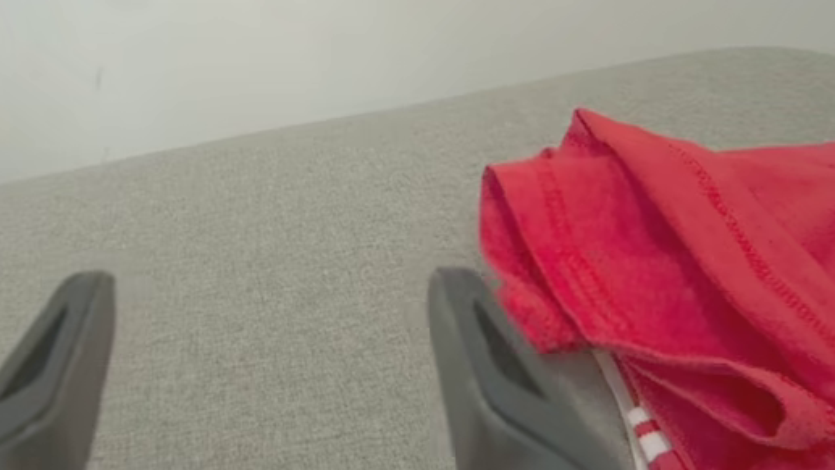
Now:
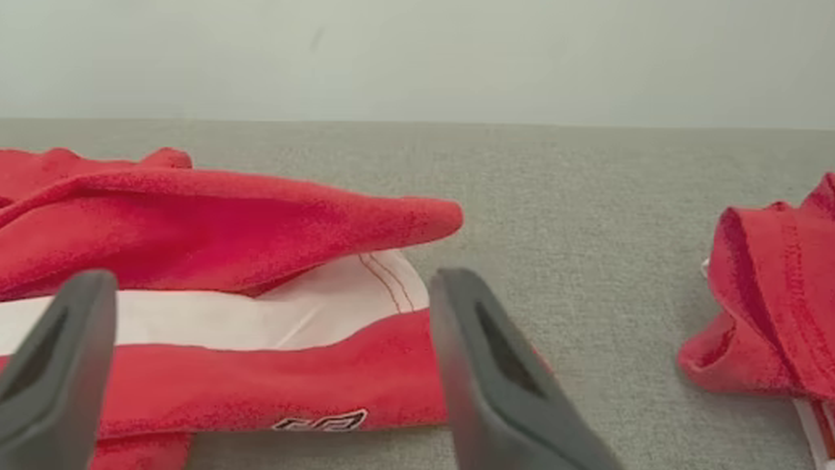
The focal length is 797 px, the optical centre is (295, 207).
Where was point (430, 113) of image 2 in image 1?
[233, 130]
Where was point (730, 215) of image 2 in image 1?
[489, 174]
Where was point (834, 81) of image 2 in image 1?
[606, 19]
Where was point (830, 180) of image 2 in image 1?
[580, 115]
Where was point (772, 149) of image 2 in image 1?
[552, 96]
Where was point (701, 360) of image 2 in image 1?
hidden
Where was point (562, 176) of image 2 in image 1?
[349, 168]
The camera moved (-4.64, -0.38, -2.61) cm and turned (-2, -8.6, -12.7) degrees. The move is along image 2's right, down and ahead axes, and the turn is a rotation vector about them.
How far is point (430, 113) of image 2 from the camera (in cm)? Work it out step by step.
Match in image 1: (233, 130)
Lens distortion: small
With the camera's turn undone = (233, 130) rotated by (2, 8.6, 12.7) degrees = (374, 103)
Disparity in x = 374 - 430 = -56 px
Pixels from centre = 374 - 295 = 79 px
Depth = (focal length * move right - pixels from centre * move ahead) / disparity = (797 * (-4.64) - 79 * (-2.61)) / (-56) = (-3698.08 - (-206.19)) / (-56) = -3491.89 / (-56) = 62.4 cm
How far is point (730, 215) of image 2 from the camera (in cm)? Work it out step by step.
Match in image 1: (489, 174)
Lens distortion: small
With the camera's turn undone = (489, 174) rotated by (2, 8.6, 12.7) degrees = (627, 203)
Disparity in x = 627 - 730 = -103 px
Pixels from centre = 627 - 295 = 332 px
Depth = (focal length * move right - pixels from centre * move ahead) / disparity = (797 * (-4.64) - 332 * (-2.61)) / (-103) = (-3698.08 - (-866.52)) / (-103) = -2831.56 / (-103) = 27.5 cm
